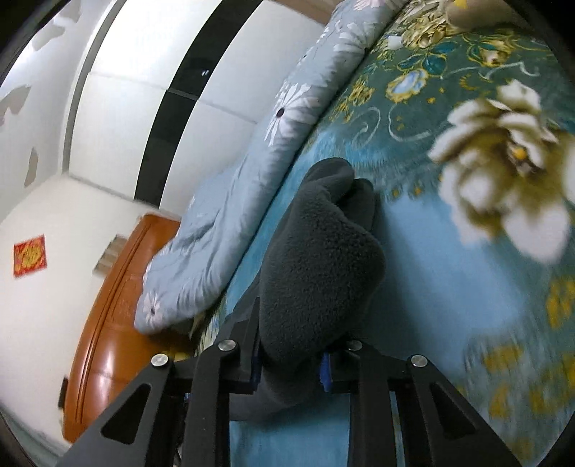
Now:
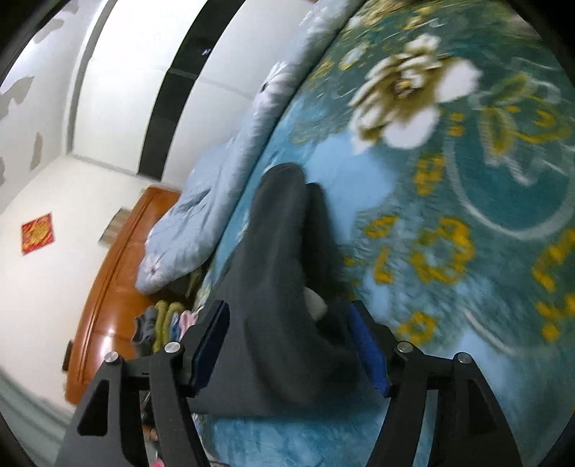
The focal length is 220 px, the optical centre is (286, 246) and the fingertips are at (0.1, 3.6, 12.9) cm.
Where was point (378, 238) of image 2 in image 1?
[498, 372]
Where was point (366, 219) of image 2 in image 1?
[484, 345]
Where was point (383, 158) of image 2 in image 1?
[507, 266]
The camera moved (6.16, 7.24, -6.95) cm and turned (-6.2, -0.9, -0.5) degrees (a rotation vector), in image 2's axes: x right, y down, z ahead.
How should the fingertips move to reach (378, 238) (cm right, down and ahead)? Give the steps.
In image 1: (498, 372)
Lens distortion: too large to triangulate
Estimated depth ≈ 13.9 cm
Right of the camera ≈ 6.1 cm
Down from the camera ≈ -0.6 cm
From the fingertips = (right, down, depth) - fingertips = (6.1, -0.6, 13.9) - (0.1, 3.6, 12.9) = (6.0, -4.2, 1.0) cm
If I closed now, would that point be between the fingertips? no
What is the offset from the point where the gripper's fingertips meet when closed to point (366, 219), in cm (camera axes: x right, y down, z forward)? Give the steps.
In image 1: (484, 345)
Lens distortion: too large to triangulate
Estimated depth ≈ 15.3 cm
Right of the camera ≈ 5.8 cm
Down from the camera ≈ -2.0 cm
From the fingertips = (right, down, depth) - fingertips = (5.8, -2.0, 15.3) - (0.1, 3.6, 12.9) = (5.7, -5.6, 2.4) cm
If I closed now, would that point be between the fingertips? no
